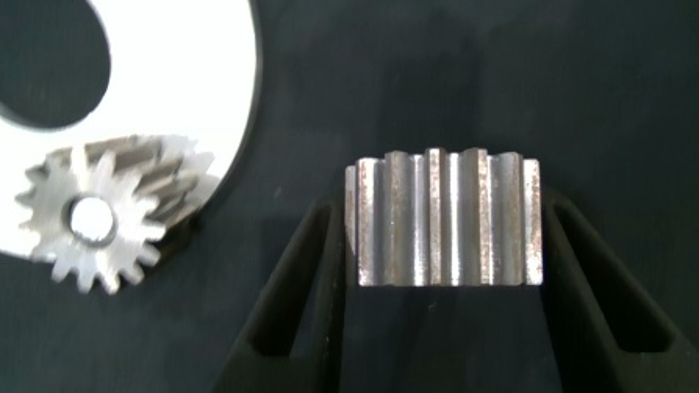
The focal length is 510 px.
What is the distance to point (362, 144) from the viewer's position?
167 millimetres

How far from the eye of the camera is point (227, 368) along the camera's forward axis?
75 millimetres

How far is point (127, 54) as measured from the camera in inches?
6.43

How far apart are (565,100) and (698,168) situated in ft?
0.164

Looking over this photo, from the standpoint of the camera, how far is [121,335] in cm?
19.3

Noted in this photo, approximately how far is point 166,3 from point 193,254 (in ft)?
0.267

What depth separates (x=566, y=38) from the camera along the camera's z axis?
0.153m

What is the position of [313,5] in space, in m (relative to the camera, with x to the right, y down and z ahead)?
(-0.011, -0.058, 0.159)

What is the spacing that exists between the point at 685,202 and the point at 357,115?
0.369ft

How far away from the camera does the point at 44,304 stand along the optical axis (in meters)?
0.193

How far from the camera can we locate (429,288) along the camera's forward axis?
6.95 inches

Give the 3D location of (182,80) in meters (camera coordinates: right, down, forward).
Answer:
(-0.051, -0.035, 0.163)

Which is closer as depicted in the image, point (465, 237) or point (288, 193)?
point (465, 237)

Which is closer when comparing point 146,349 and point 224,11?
point 224,11

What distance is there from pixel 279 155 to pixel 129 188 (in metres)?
0.047

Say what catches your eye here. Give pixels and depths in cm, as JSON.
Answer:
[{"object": "ridged silver gear", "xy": [448, 221], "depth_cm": 10.1}]

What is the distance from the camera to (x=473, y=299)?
0.576 ft
